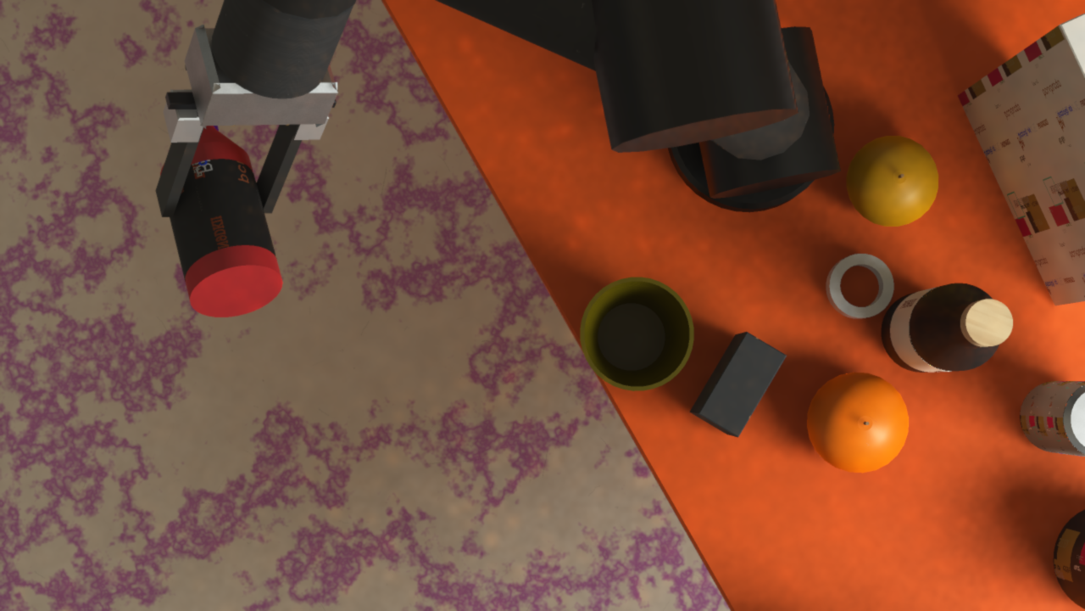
1. Which is at a greater distance from the camera, the bottle near column 224, row 232 or point column 696, row 401?
Options: the bottle near column 224, row 232 | point column 696, row 401
point column 696, row 401
2. Which is at a greater distance from the camera, point column 203, row 41 or the box near column 737, row 383?
Options: point column 203, row 41 | the box near column 737, row 383
the box near column 737, row 383
3. Which is at a greater distance from the camera, point column 177, row 179 or the cup near column 637, row 333?
Options: point column 177, row 179 | the cup near column 637, row 333
the cup near column 637, row 333
4. How far off is point column 1034, row 435 from whoever took this picture?
Options: 1.48 meters | 2.64 meters | 0.84 meters
1.48 meters
5. I want to know how far point column 948, row 296 is from the camera.
Options: 2.71 meters | 1.36 meters
1.36 meters
6. What's the distance from my viewpoint to point column 1023, row 418?
Options: 2.99 meters | 5.95 meters | 1.50 meters
1.50 meters
7. Determine the distance from the box near column 737, row 383 to the cup near column 637, row 333.
Options: 0.24 meters | 0.11 meters
0.11 meters
